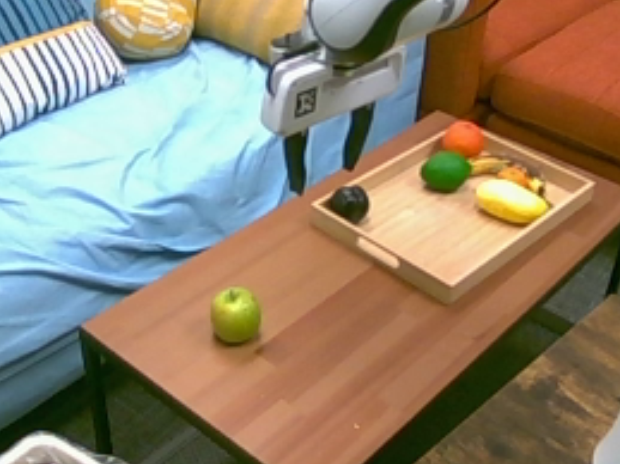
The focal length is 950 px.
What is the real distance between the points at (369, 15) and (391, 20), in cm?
2.0
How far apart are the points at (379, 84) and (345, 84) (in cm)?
6.1
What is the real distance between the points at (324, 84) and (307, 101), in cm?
3.0
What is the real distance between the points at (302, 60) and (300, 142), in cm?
10.0
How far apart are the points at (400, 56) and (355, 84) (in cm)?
7.1
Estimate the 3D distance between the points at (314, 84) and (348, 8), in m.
0.184
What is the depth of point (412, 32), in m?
0.928
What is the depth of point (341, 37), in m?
0.898
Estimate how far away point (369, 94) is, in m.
1.131
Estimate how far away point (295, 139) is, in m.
1.094
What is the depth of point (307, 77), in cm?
104.0
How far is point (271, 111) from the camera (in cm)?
104.7
